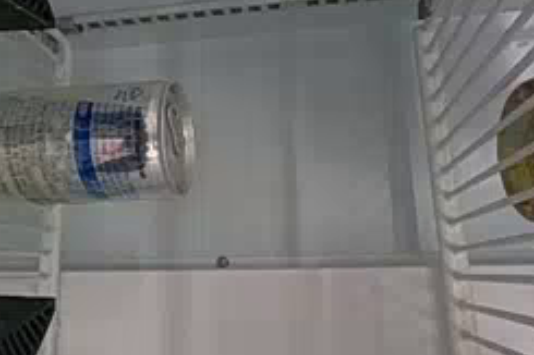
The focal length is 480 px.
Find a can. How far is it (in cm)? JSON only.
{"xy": [29, 149], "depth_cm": 19.6}
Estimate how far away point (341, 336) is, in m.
0.313
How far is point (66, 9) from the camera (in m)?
0.356
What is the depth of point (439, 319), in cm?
30.4
